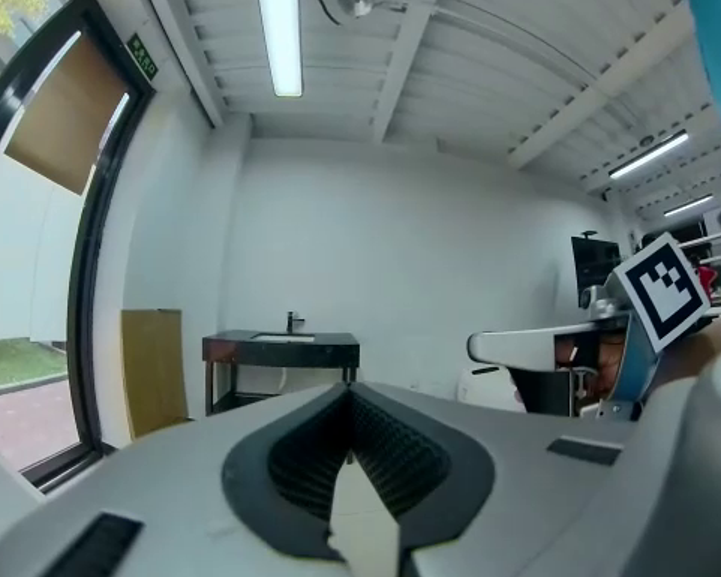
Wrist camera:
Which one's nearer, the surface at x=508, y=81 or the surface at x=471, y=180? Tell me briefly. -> The surface at x=508, y=81 sits closer.
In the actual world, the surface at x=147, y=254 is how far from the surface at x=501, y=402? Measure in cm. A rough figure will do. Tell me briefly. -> Around 268 cm, point to point.
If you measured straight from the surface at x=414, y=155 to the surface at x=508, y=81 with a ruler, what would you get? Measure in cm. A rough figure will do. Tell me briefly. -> Looks like 121 cm.
